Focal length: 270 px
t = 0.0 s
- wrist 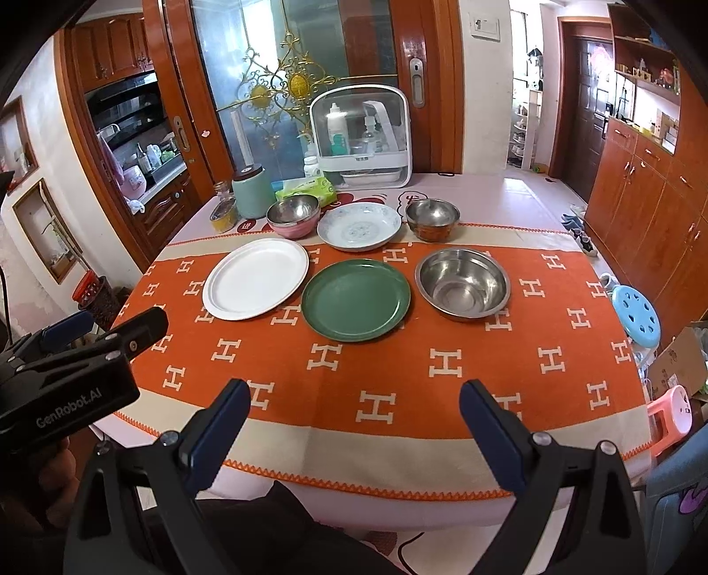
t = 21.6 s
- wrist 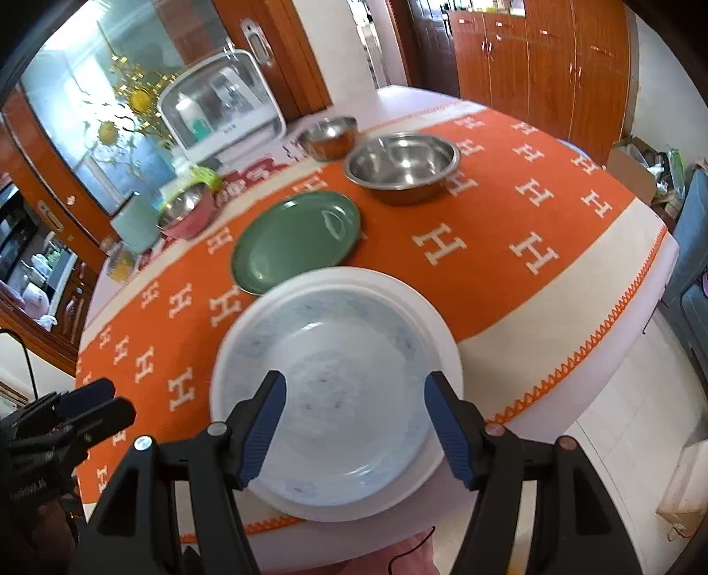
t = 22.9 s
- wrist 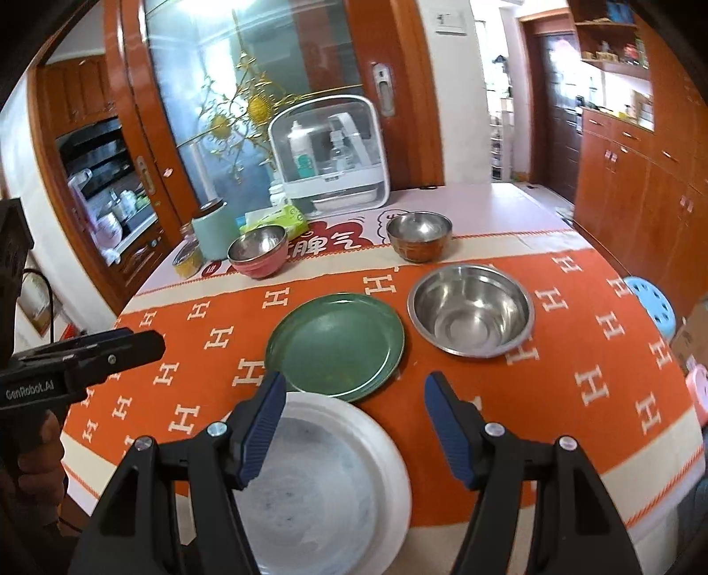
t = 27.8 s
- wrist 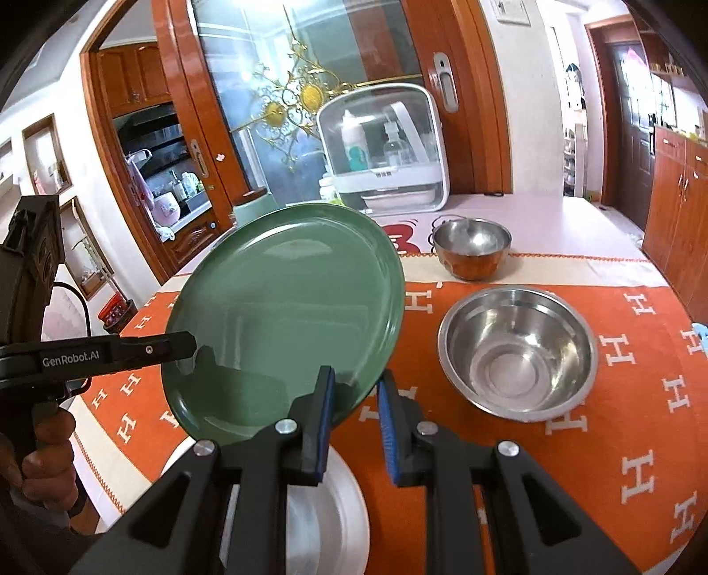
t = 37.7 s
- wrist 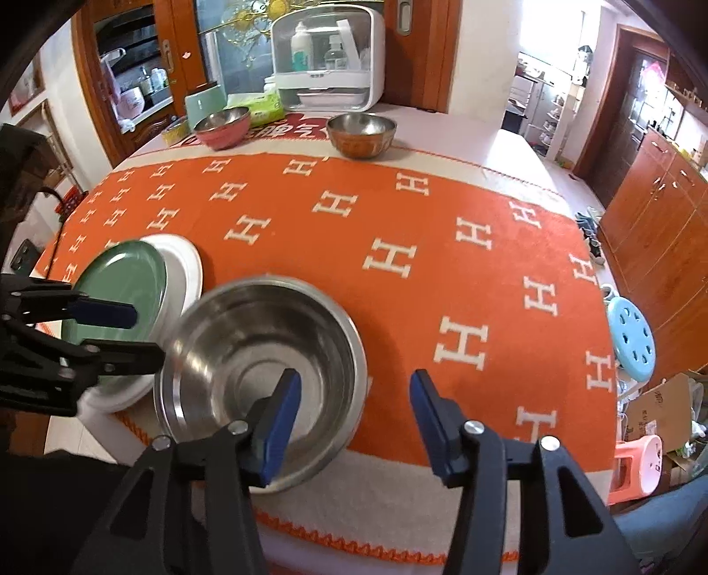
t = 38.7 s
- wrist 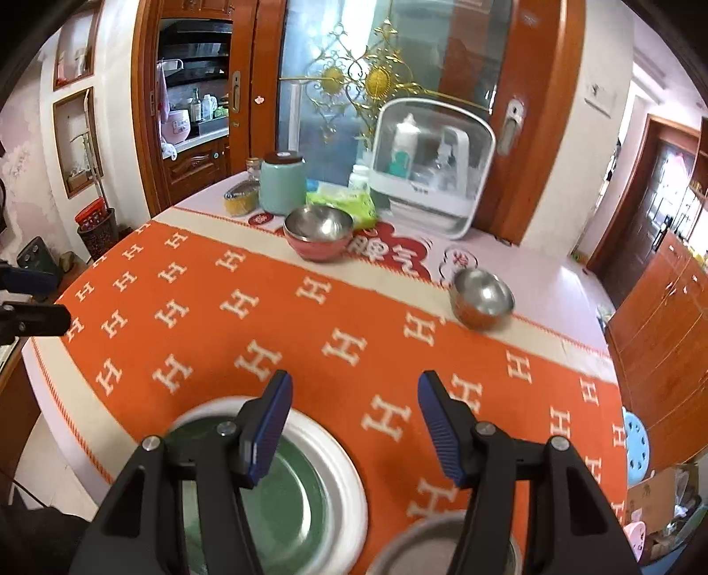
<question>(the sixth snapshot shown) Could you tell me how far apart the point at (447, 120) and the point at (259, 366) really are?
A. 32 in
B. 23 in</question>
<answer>B</answer>
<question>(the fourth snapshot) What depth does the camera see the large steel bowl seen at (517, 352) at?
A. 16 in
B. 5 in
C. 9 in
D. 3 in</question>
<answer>C</answer>
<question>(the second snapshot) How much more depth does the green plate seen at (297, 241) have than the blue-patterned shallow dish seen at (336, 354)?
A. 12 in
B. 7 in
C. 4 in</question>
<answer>C</answer>
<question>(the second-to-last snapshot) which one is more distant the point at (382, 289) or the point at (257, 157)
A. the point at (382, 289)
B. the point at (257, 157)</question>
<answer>B</answer>
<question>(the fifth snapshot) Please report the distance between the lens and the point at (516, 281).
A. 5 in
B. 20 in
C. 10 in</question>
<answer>C</answer>
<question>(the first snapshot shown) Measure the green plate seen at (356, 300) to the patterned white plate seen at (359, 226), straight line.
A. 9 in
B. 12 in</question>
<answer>A</answer>
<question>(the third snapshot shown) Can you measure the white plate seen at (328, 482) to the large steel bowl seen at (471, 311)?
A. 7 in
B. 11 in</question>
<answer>B</answer>
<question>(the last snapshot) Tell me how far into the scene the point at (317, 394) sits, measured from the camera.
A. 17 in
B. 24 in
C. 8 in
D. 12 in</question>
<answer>D</answer>
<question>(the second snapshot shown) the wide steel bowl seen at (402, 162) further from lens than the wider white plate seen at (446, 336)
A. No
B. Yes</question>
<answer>B</answer>
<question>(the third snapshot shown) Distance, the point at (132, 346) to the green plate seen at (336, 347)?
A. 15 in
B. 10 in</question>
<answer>B</answer>
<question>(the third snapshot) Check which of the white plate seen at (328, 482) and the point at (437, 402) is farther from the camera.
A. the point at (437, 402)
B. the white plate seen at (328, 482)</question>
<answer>B</answer>
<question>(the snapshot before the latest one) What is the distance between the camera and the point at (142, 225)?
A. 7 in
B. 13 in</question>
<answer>B</answer>
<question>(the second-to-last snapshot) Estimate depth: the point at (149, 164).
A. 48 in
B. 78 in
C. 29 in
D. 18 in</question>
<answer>D</answer>
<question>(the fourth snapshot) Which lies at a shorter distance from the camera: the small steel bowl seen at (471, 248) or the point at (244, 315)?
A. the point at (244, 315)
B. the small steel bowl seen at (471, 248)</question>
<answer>A</answer>
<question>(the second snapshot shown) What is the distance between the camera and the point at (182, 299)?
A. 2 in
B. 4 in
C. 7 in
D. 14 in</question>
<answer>D</answer>
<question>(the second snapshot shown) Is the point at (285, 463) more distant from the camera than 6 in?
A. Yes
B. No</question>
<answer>A</answer>
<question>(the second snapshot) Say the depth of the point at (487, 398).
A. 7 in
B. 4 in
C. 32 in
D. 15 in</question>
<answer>A</answer>
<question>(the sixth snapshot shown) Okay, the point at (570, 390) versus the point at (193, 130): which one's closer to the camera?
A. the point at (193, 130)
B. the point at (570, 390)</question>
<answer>B</answer>
